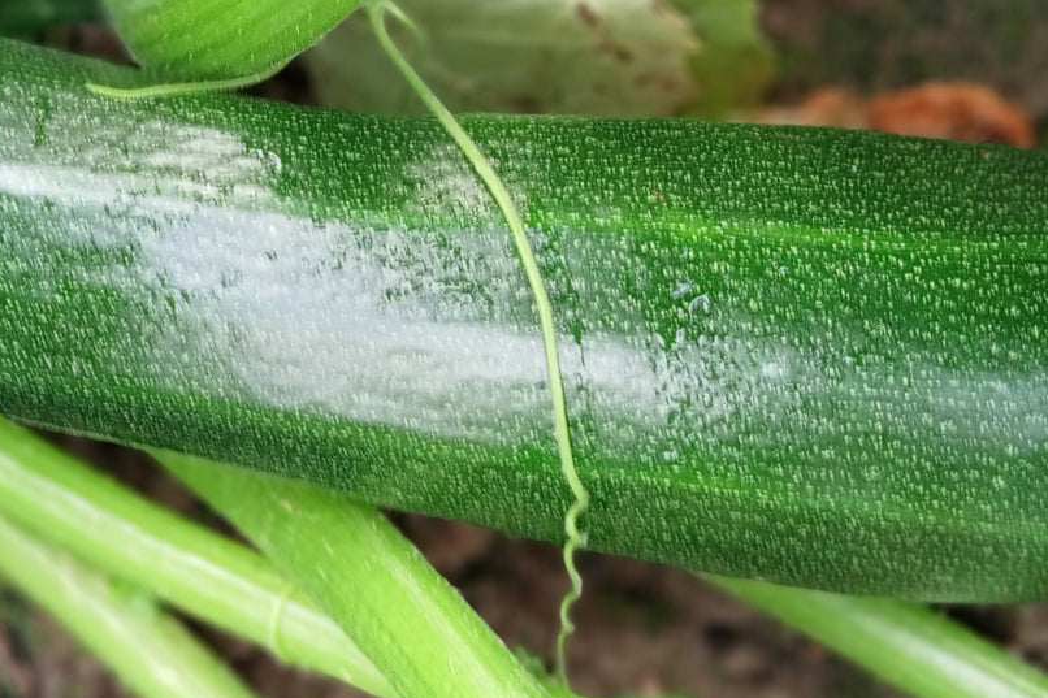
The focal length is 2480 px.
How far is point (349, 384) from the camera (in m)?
0.311
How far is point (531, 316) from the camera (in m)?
0.310
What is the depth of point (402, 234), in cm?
31.3
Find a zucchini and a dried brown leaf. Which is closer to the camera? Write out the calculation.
Zucchini: at (421, 328), depth: about 31.1 cm
Dried brown leaf: at (916, 113), depth: about 42.2 cm
Comparison: 31.1 < 42.2
Closer to the camera: zucchini
